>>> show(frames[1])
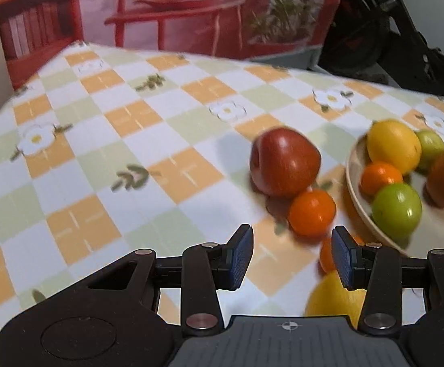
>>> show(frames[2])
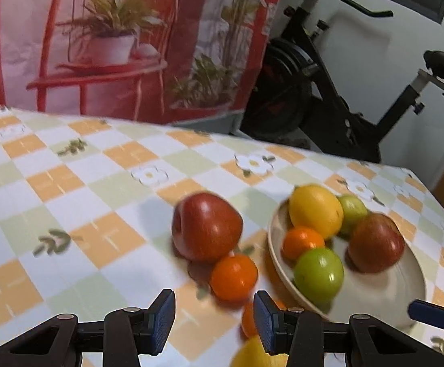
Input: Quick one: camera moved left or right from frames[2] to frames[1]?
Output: Left
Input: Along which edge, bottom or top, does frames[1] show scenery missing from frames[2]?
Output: Bottom
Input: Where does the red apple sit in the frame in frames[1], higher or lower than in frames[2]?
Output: Higher
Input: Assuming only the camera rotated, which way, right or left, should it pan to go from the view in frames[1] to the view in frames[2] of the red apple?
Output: Right
